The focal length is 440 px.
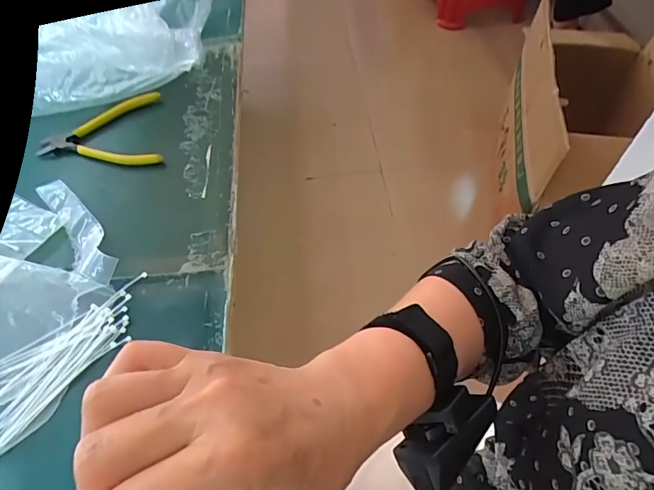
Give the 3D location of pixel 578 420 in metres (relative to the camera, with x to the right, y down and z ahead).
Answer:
(0.135, 0.095, 0.237)

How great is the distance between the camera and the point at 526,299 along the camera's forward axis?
301 mm

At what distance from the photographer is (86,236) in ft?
1.465

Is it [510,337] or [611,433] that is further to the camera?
[510,337]

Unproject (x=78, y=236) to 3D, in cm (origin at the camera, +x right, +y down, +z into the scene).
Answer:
(-25.4, -0.9, 45.0)

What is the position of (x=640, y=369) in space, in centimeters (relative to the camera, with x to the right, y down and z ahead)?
(15.3, 6.1, 21.5)

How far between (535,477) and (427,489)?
0.261 feet

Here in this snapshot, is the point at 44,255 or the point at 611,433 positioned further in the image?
the point at 44,255

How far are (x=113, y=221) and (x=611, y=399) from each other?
1.460 feet

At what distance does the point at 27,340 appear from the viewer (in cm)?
37.5

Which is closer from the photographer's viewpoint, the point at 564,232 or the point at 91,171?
the point at 564,232

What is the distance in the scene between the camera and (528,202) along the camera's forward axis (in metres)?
0.971

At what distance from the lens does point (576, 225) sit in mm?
289

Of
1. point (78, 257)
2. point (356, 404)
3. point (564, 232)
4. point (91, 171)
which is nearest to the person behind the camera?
point (356, 404)

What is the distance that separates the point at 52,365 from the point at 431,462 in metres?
0.319

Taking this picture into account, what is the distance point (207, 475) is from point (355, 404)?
7.9cm

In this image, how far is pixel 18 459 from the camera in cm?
33.7

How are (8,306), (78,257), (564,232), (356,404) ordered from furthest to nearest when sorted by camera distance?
(78,257) → (8,306) → (564,232) → (356,404)

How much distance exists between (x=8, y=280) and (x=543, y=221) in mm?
442

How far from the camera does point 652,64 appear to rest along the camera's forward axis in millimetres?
1130

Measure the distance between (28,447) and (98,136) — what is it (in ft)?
1.137

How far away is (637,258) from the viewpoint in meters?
0.215

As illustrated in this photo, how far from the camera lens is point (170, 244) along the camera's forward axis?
444 mm
